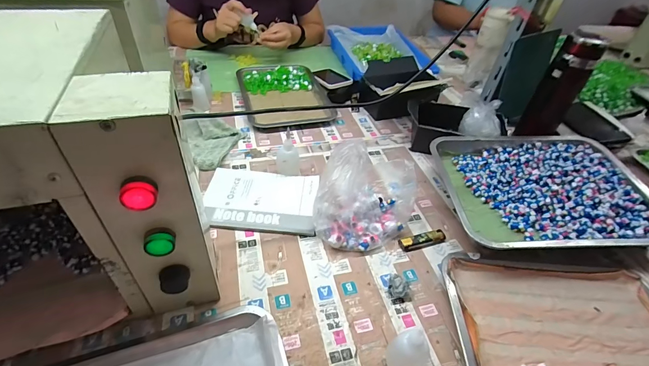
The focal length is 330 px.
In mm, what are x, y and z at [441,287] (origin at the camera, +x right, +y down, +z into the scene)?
(169, 151, 473)

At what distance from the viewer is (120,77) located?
11.31 inches

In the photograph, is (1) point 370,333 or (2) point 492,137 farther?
(2) point 492,137

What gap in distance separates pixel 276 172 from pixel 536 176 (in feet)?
1.537

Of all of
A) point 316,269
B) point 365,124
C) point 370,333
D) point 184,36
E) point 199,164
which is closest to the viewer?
point 370,333

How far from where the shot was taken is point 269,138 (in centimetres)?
71.1

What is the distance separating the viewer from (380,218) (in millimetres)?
544

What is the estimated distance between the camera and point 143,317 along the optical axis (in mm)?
403

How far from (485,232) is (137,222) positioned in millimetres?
492

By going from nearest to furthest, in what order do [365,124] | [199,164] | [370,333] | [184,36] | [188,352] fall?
[188,352] < [370,333] < [199,164] < [365,124] < [184,36]

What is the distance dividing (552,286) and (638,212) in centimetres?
19.0

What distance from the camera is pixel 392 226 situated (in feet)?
1.711

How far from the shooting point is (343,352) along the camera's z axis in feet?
1.306

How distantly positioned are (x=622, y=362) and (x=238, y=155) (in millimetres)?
663

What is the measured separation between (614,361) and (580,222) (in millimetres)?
196

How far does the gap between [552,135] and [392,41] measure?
23.99 inches

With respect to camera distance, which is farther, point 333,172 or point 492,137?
point 492,137

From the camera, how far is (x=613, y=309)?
17.67 inches

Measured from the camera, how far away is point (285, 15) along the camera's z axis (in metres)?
1.069

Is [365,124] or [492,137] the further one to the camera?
[365,124]

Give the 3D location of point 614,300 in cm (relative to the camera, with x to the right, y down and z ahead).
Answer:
(40.9, 16.5, 45.9)

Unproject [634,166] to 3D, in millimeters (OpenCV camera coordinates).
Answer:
(596, -31, 628)

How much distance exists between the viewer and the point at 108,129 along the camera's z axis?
0.243m
